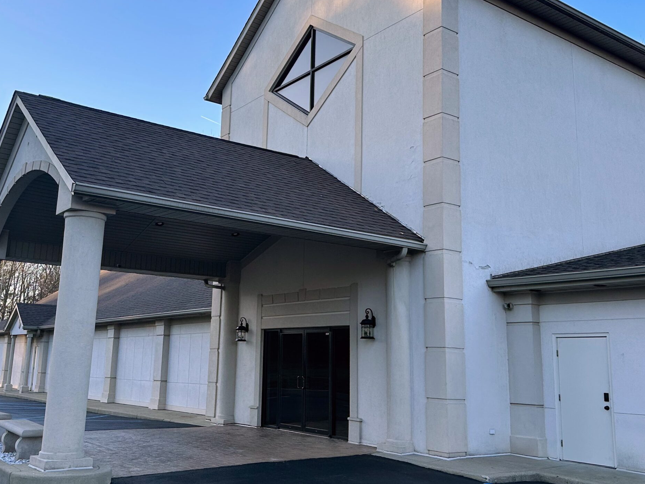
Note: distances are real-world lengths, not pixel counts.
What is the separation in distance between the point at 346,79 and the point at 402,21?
1919mm

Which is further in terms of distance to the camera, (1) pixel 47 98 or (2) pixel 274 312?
(2) pixel 274 312

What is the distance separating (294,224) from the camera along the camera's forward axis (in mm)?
10013

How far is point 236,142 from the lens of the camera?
47.7 ft

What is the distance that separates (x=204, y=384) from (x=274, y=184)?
9720 mm

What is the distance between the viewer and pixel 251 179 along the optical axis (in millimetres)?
11426

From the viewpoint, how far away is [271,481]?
9.16 meters

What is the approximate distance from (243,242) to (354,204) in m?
4.40

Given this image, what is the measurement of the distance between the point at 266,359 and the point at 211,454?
454 cm

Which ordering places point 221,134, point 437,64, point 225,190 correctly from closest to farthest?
point 225,190
point 437,64
point 221,134

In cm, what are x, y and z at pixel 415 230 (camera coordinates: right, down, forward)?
(169, -22, 1202)

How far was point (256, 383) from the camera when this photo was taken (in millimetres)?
15715

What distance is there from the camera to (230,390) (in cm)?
1633

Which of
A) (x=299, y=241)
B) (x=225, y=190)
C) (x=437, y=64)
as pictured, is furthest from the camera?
(x=299, y=241)

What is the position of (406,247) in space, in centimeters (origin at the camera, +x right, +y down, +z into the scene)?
(147, 9, 1152)

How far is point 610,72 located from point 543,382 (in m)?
7.64

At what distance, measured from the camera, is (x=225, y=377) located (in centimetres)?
1634

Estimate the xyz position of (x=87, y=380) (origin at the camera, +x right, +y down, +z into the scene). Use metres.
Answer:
(-3.12, 1.84, 8.60)

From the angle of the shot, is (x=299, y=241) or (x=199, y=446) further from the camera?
(x=299, y=241)

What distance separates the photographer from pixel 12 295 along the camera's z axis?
53657 mm

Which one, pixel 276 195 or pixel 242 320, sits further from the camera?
pixel 242 320

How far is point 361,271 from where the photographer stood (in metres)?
13.2

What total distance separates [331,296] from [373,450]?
3.33m
